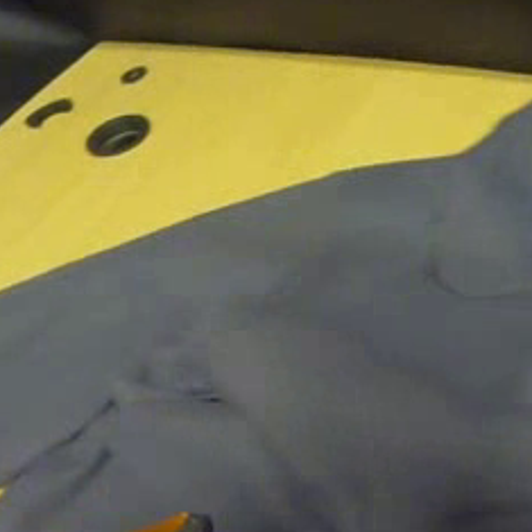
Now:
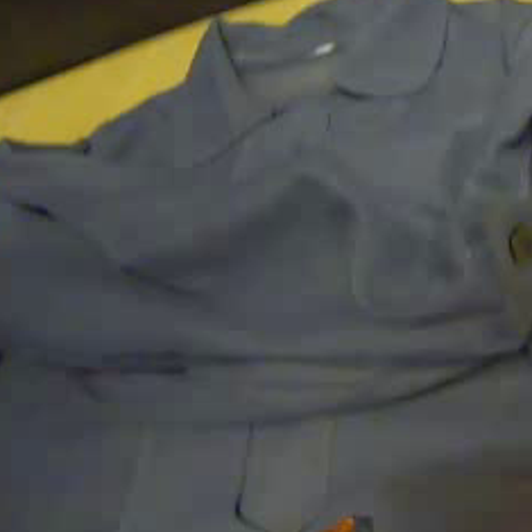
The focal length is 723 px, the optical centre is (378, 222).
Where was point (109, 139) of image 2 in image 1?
[365, 206]
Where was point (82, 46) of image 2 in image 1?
[318, 37]
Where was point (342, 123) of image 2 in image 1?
out of view
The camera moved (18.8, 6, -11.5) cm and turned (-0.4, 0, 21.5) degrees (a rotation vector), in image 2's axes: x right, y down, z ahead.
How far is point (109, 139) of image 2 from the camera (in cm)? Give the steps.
In image 1: (365, 206)
Lens distortion: too large to triangulate
Depth by eye ≈ 54.2 cm
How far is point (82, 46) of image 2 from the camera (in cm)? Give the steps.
In image 1: (318, 37)
Lens distortion: too large to triangulate
Depth by eye ≈ 65.3 cm
